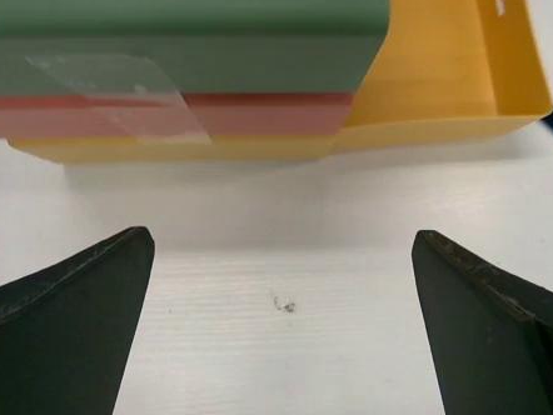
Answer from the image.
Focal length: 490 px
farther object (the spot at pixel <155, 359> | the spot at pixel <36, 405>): The spot at pixel <155, 359>.
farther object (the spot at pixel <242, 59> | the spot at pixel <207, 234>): The spot at pixel <207, 234>.
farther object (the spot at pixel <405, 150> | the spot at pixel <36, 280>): The spot at pixel <405, 150>.
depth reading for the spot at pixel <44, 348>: 9 centimetres.
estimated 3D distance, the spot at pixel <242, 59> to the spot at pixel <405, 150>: 22 centimetres.
